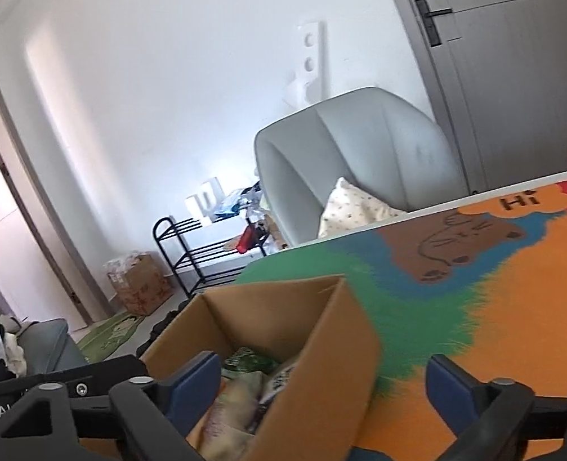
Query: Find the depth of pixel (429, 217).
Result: Around 0.571 meters.
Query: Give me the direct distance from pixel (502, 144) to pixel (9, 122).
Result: Somewhere around 2.944 meters.
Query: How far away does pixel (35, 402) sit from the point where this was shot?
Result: Pixel (35, 402) sits about 0.076 meters away.
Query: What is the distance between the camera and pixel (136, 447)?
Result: Depth: 0.065 meters.
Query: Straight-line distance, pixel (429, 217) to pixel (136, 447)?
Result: Close to 0.560 meters.
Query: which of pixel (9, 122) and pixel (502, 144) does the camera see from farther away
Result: Pixel (9, 122) lies farther out.
